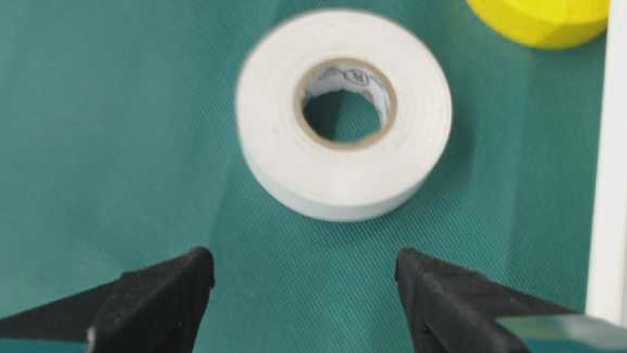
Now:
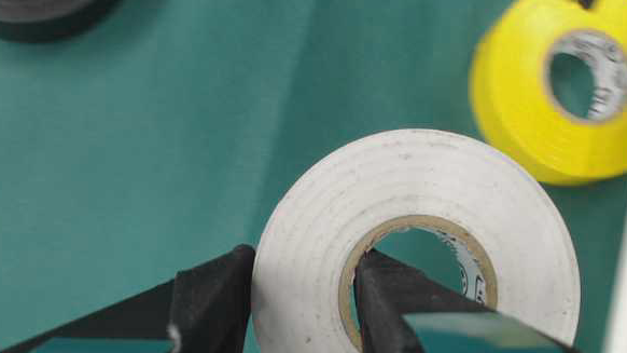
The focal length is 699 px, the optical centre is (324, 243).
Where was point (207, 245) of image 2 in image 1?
[214, 97]
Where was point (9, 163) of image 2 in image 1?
[38, 32]
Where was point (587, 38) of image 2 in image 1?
out of view
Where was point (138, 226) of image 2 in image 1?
[151, 81]
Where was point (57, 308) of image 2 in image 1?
[76, 150]
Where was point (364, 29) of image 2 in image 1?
out of view
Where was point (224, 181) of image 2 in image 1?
[230, 44]
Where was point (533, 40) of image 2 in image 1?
out of view
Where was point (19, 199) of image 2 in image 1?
[46, 60]
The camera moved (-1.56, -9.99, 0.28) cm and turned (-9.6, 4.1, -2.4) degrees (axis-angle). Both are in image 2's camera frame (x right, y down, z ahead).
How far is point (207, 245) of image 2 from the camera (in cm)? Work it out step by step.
Same point in image 1: (214, 97)
Lens distortion: small
With the camera's turn undone = (214, 97) rotated by (9.6, -4.1, 2.4) degrees = (164, -40)
Parallax in y = -40 − 245 = -285 px
Pixels from centre = -40 − 243 = -283 px
Depth = (focal length × move down − pixels from centre × move ahead) / parallax = (699 × (-9.99) − (-283) × 0.28) / (-285) = (-6983.01 − (-79.24)) / (-285) = -6903.77 / (-285) = 24.2 cm
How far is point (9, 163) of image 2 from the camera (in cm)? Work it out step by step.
Same point in image 1: (38, 32)
Lens distortion: small
With the camera's turn undone = (38, 32) rotated by (9.6, -4.1, 2.4) degrees = (-33, -129)
Parallax in y = -129 − 163 = -292 px
Pixels from centre = -129 − 243 = -372 px
Depth = (focal length × move down − pixels from centre × move ahead) / parallax = (699 × (-9.99) − (-372) × 0.28) / (-292) = (-6983.01 − (-104.16)) / (-292) = -6878.85 / (-292) = 23.6 cm
